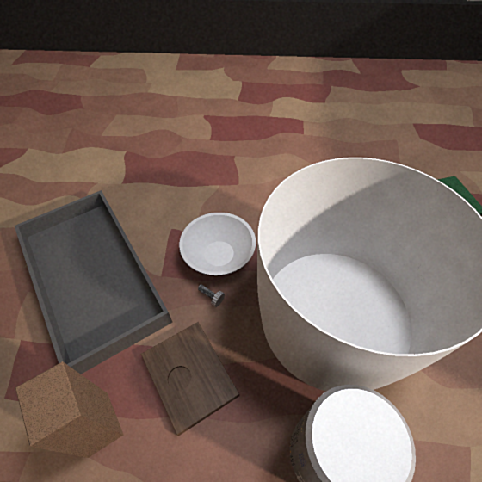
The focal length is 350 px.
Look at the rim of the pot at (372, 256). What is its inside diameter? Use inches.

7.3

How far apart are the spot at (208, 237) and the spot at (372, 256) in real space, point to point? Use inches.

8.1

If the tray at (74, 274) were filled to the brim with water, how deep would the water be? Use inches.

0.9

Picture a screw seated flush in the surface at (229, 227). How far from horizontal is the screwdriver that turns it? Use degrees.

42

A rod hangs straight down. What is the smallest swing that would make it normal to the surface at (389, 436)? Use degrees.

0

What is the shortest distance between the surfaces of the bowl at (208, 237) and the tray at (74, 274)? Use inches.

1.8

